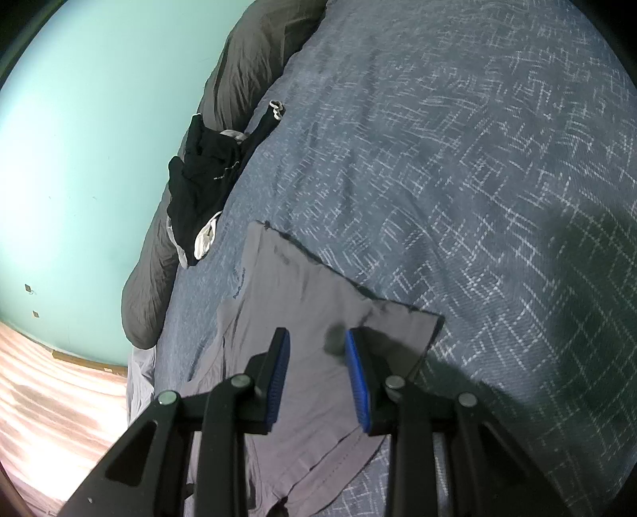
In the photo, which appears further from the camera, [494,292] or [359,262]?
[359,262]

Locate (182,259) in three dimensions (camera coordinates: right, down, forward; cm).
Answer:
(-42.4, -4.4, 68.5)

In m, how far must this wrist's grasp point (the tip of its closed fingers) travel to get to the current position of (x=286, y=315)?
0.053

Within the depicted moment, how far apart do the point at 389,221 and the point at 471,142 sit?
65mm

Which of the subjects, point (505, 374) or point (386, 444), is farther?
point (386, 444)

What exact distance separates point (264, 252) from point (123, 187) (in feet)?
3.651

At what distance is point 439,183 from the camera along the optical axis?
0.350 ft

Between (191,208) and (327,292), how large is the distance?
563 mm

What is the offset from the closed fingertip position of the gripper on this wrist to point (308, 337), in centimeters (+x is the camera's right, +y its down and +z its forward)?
(-0.7, 0.4, 2.3)

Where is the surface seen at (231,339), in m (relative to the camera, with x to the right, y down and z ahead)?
(-0.093, 0.071, 0.247)

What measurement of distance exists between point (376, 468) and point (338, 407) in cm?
4.1

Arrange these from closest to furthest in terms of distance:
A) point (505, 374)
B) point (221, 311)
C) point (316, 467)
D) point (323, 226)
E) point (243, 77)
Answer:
1. point (505, 374)
2. point (316, 467)
3. point (323, 226)
4. point (221, 311)
5. point (243, 77)

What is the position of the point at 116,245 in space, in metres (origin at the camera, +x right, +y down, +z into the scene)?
(-1.056, -0.149, 0.964)

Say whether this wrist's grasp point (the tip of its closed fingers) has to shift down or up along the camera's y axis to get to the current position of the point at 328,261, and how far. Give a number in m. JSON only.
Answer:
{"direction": "up", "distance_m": 0.044}

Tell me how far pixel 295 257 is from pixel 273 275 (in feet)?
0.104

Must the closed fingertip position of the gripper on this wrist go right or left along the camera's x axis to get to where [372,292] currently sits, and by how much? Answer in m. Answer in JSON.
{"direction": "right", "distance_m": 0.028}

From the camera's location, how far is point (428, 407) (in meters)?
0.067

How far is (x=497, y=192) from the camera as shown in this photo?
81 millimetres

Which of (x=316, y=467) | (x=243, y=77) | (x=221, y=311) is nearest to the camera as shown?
(x=316, y=467)

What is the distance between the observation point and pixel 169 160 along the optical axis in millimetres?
846

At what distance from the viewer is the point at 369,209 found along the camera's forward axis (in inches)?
5.72

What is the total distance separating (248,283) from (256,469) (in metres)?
0.182

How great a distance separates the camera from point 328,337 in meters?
0.139

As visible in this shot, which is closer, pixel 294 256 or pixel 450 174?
pixel 450 174

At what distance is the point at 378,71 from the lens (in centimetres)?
17.0

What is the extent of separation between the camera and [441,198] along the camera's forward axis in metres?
0.105

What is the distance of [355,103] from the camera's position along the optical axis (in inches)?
7.32
